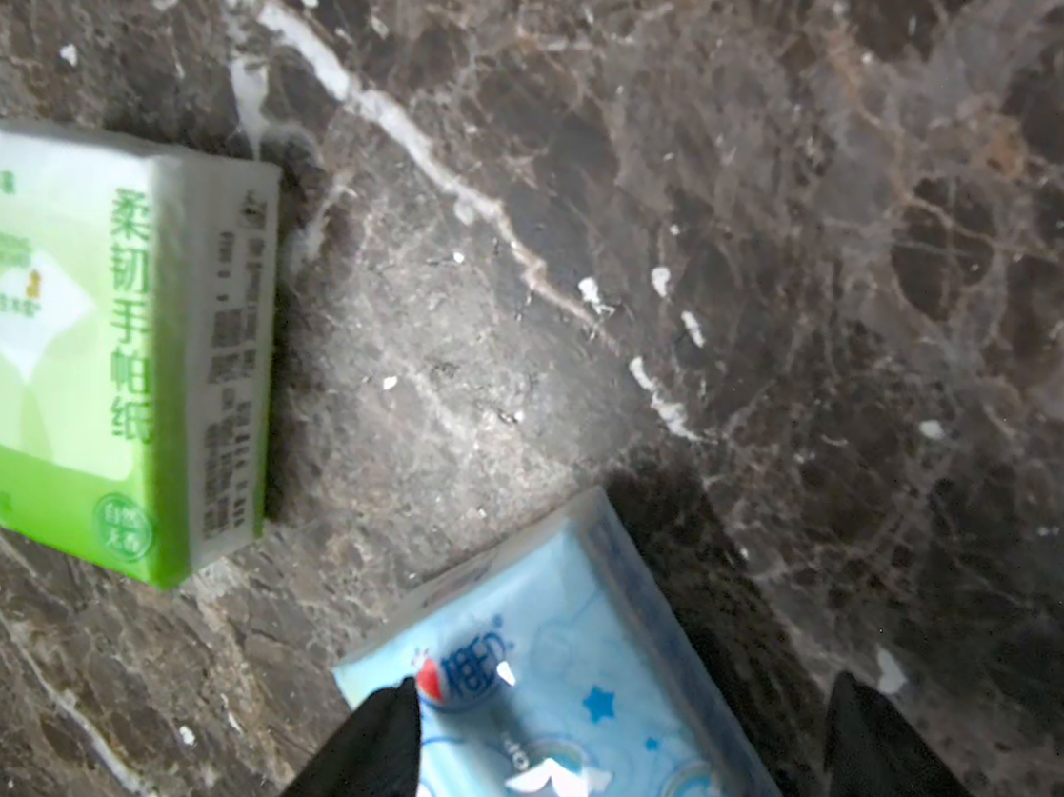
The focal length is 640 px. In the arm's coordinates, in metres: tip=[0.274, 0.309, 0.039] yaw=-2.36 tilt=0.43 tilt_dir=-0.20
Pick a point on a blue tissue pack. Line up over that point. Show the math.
Blue tissue pack: pixel (580, 707)
Spot straight below the gripper: (622, 703)
Gap right in the picture: about -0.006 m
Gap up in the picture: about -0.001 m
Picture right, in the arm's axes = (cos(yaw), sin(yaw)) = (cos(-2.36), sin(-2.36)) = (-0.710, -0.704)
Picture up, in the arm's axes = (-sin(yaw), cos(yaw)) = (0.704, -0.710)
Move = gap right * picture right + gap up * picture up = -0.006 * (-0.710, -0.704) + (-0.001) * (0.704, -0.710) = (0.004, 0.005) m
Goal = tip + move = (0.274, 0.309) + (0.004, 0.005) = (0.278, 0.314) m
Length of the move = sqrt(0.004^2 + 0.005^2) = 0.006 m
Lined up to begin with (within 0.02 m)? 0.006 < 0.02, so yes
